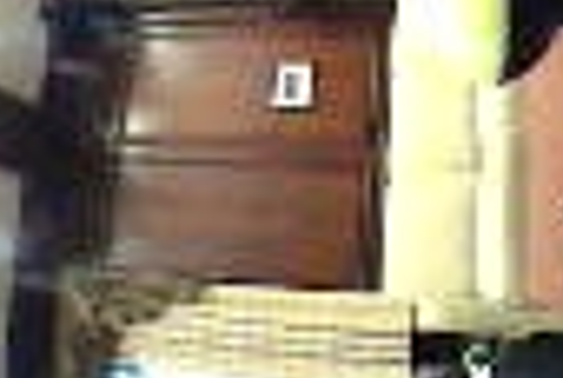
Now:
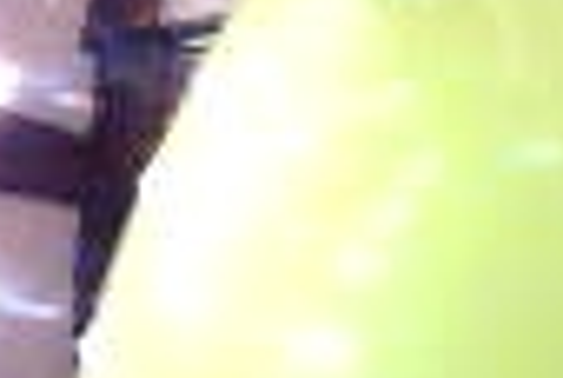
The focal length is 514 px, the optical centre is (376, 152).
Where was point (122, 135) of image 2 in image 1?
[70, 109]
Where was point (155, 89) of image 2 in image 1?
[106, 66]
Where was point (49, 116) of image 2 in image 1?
[1, 81]
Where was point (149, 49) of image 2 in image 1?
[104, 24]
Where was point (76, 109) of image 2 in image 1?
[27, 77]
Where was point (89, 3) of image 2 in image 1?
out of view
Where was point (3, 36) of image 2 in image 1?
out of view
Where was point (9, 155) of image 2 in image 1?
out of view
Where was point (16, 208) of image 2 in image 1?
out of view
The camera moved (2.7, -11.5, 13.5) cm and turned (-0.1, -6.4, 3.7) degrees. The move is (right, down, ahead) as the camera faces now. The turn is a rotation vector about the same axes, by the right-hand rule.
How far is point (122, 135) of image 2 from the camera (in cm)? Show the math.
Match in image 1: (70, 109)
Lens distortion: too large to triangulate
Estimated depth ≈ 442.5 cm
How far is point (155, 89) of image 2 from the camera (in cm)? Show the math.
Match in image 1: (106, 66)
Lens distortion: too large to triangulate
Estimated depth ≈ 441.5 cm
